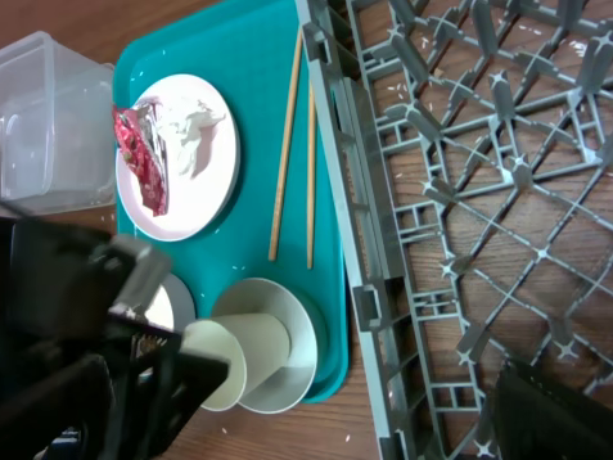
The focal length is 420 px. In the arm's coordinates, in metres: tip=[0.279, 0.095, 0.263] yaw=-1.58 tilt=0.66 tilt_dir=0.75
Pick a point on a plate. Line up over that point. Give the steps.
Plate: at (197, 192)
Where the gripper would land: (459, 281)
Offset right in the image ≈ -0.279 m
Offset up in the image ≈ 0.084 m
Image right, in the arm's axes = (cos(yaw), sin(yaw)) = (cos(-1.58), sin(-1.58)) = (-0.009, -1.000)
Image up, in the arm's axes = (-sin(yaw), cos(yaw)) = (1.000, -0.009)
Move = offset right * image right + offset up * image up = -0.279 * (-0.009, -1.000) + 0.084 * (1.000, -0.009) = (0.087, 0.278) m
Goal = tip + move = (0.279, 0.095) + (0.087, 0.278) = (0.366, 0.373) m
Distance to move = sqrt(0.087^2 + 0.278^2) = 0.291 m
Lined up before the move (within 0.02 m)? 0.291 >= 0.02, so no
